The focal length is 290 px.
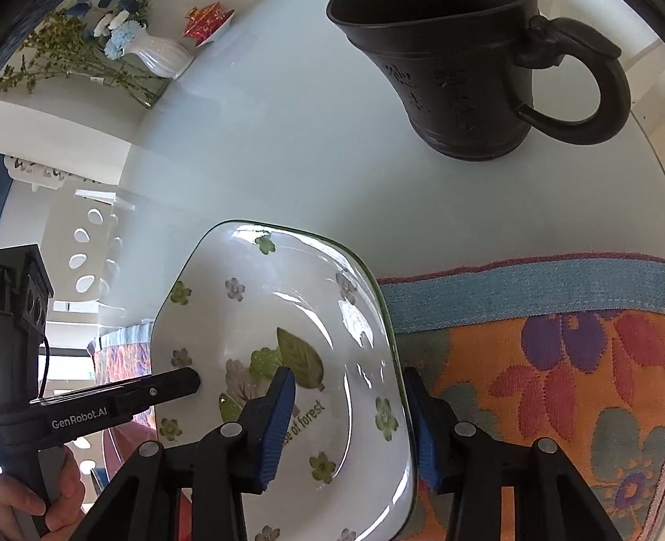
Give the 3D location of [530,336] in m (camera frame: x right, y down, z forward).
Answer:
(0.098, 0.030, 0.114)

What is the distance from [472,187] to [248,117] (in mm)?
227

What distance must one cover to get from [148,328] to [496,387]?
366 mm

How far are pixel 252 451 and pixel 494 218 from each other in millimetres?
167

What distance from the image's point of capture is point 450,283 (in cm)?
14.2

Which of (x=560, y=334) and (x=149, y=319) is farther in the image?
(x=149, y=319)

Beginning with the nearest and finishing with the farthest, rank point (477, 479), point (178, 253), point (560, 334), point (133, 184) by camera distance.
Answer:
point (477, 479)
point (560, 334)
point (178, 253)
point (133, 184)

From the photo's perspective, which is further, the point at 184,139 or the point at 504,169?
the point at 184,139

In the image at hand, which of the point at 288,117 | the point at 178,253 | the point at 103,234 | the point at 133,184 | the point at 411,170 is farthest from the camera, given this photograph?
the point at 103,234

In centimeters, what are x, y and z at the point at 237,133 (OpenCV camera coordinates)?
(-9.7, -14.4, 26.0)

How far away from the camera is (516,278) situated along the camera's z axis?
126 mm

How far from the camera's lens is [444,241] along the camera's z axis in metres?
0.162

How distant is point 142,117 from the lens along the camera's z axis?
0.575 metres

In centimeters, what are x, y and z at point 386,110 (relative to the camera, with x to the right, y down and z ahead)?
(4.0, -12.2, 19.0)

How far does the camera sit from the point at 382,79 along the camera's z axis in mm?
194

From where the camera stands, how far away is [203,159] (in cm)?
28.2

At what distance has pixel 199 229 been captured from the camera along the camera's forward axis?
268 mm

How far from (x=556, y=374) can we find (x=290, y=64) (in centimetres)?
34.0

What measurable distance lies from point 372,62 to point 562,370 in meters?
0.264

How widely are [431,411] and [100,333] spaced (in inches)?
24.15

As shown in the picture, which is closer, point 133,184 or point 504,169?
point 504,169

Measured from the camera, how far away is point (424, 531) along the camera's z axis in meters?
0.107

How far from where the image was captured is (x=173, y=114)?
36.1cm
